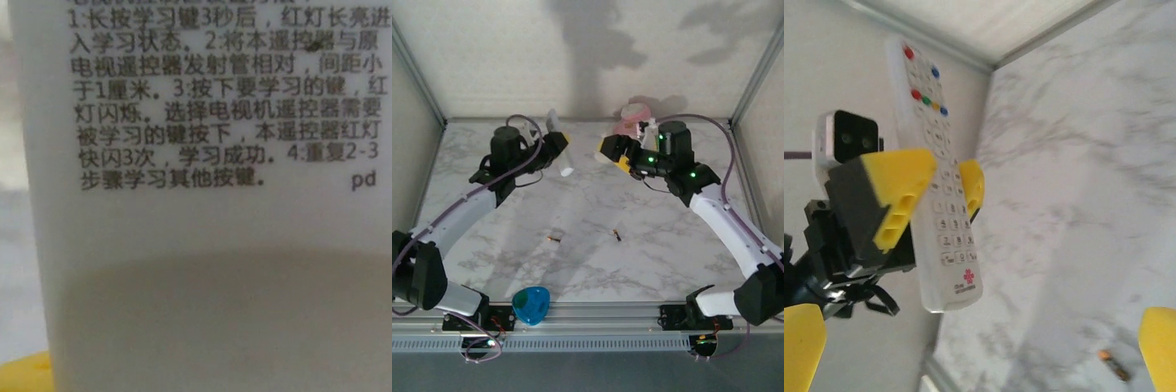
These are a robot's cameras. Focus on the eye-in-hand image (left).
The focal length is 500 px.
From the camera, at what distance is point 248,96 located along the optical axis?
5.3 centimetres

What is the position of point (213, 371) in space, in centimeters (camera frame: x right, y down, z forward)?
(0.2, 1.9, 5.5)

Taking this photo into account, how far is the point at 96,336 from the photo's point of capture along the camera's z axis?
0.057 m

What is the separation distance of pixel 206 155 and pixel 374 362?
0.031 meters

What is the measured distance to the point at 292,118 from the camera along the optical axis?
5.3 cm

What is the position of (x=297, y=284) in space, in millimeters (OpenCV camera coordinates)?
(11, 10, 54)

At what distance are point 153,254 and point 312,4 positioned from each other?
0.031 m

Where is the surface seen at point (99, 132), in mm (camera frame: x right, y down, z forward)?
(-10, -7, 53)

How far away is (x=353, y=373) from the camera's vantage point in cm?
5.5

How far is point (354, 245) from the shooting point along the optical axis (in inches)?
2.13

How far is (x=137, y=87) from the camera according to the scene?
53 mm

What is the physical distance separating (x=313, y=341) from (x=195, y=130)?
27 millimetres

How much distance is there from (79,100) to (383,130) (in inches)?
1.27

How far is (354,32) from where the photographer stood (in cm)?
5.2

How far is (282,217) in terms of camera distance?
2.10 inches

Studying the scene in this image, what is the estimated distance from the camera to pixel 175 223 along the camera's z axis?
0.054 metres
